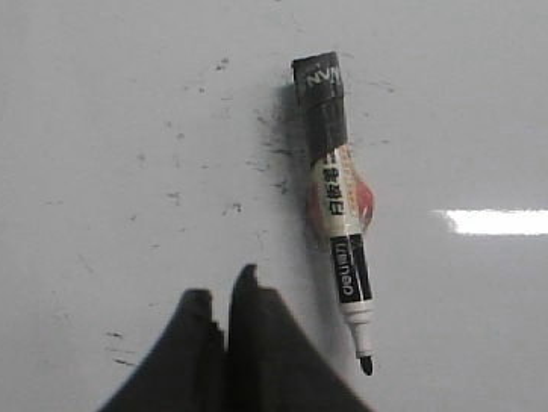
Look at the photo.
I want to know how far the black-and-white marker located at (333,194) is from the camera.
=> 12 inches
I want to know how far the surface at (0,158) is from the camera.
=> 14 inches
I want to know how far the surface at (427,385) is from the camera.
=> 14 inches
